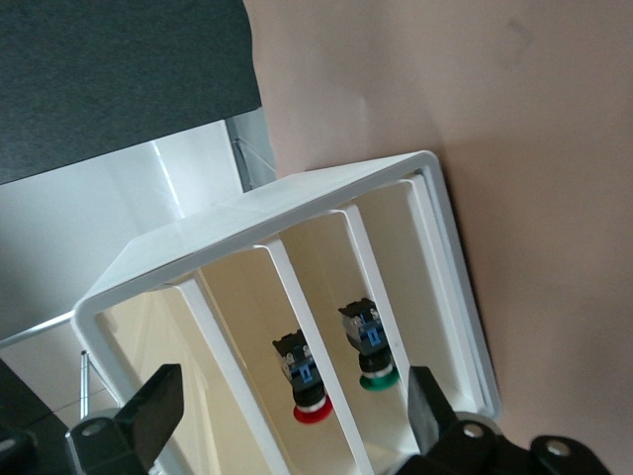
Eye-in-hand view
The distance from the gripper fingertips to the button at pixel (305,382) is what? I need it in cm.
19.2 cm
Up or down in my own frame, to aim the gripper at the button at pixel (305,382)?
down
